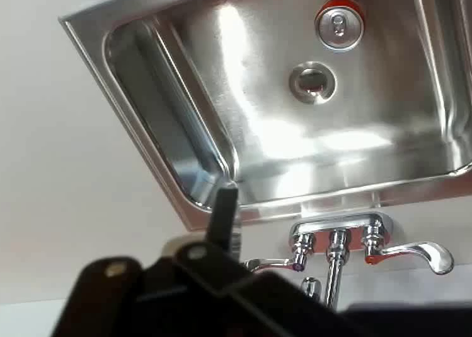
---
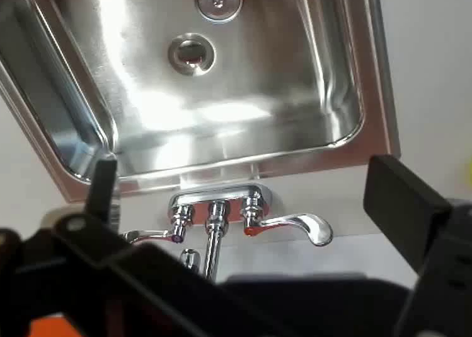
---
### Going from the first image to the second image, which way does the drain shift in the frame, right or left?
left

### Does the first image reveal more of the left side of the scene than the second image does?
yes

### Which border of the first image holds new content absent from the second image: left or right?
left

